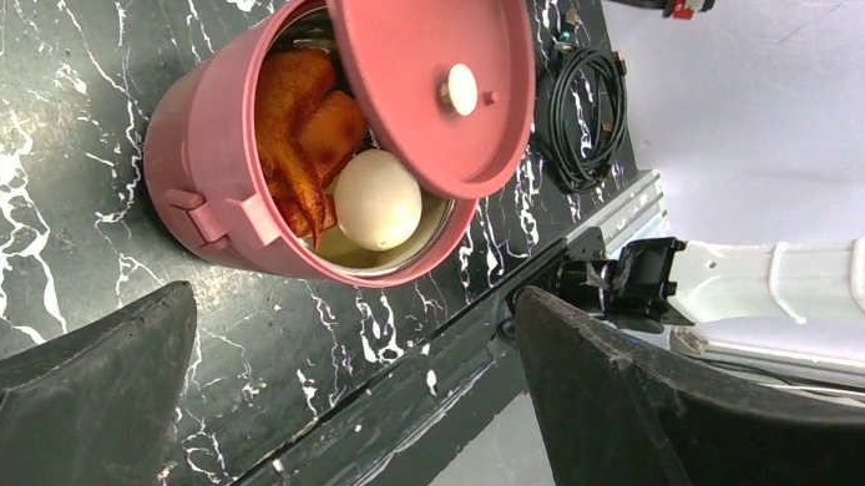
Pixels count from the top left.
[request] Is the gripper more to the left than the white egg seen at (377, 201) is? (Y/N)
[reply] Y.
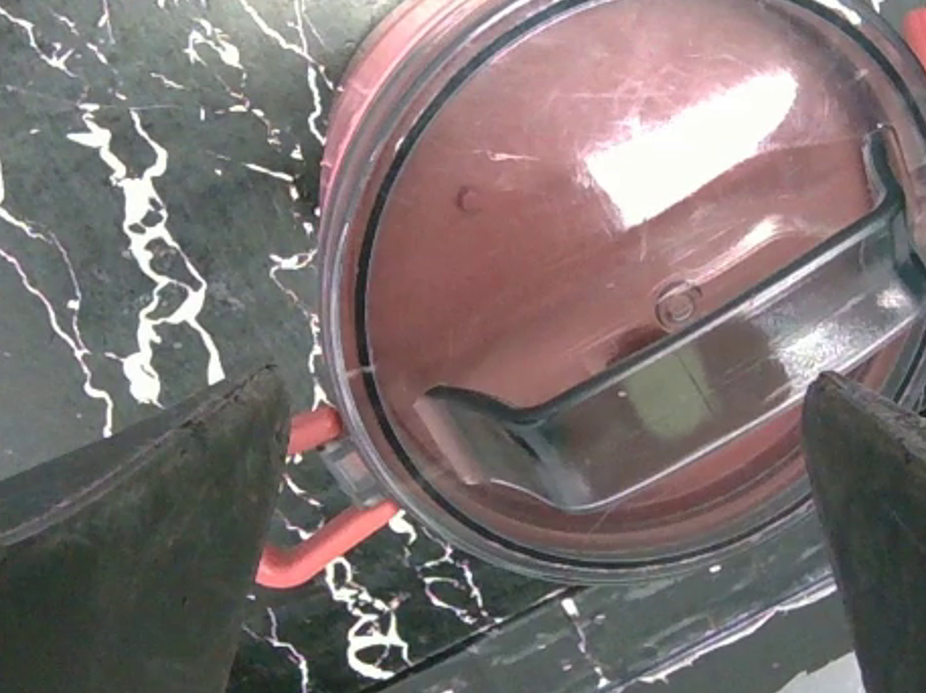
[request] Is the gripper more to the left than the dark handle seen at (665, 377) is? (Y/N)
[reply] Y.
